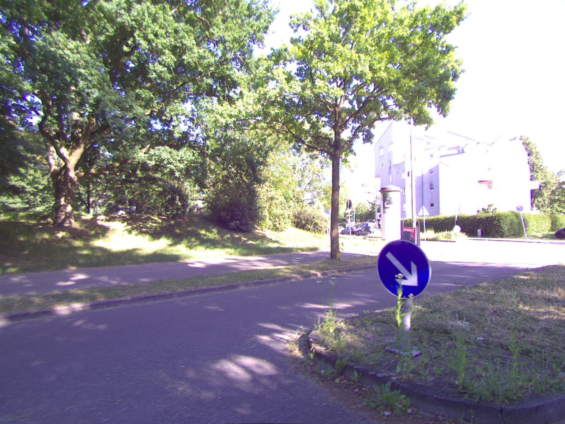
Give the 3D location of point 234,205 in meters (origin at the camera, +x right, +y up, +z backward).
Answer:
(-3.41, 0.46, -24.36)

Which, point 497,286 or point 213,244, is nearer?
point 497,286

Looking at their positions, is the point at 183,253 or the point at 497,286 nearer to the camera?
the point at 497,286

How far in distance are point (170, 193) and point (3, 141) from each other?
1278 cm

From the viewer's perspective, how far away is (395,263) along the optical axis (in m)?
3.73

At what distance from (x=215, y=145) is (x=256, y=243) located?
6.59 meters

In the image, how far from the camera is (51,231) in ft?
56.7

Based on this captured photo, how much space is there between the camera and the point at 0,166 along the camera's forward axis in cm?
977

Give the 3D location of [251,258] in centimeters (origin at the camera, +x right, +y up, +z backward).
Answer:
(-133, -195, -1502)

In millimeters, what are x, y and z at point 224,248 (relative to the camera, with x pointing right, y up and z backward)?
(-2932, -1750, -17200)

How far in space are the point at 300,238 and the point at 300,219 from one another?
6044 millimetres

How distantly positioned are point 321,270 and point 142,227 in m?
12.7

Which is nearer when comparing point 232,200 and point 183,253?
point 183,253

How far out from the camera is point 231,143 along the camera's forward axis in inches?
738

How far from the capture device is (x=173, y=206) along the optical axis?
22569 millimetres

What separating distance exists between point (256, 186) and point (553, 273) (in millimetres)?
16863

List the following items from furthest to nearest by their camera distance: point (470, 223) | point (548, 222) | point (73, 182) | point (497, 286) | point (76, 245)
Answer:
point (548, 222), point (470, 223), point (73, 182), point (76, 245), point (497, 286)

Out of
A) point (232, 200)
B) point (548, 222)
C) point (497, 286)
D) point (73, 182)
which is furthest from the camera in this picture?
point (548, 222)

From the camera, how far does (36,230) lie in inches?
668

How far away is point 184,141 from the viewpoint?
62.4 feet

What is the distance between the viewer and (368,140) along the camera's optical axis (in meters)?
17.0

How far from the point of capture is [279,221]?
26.9 metres

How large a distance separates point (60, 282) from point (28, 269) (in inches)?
104
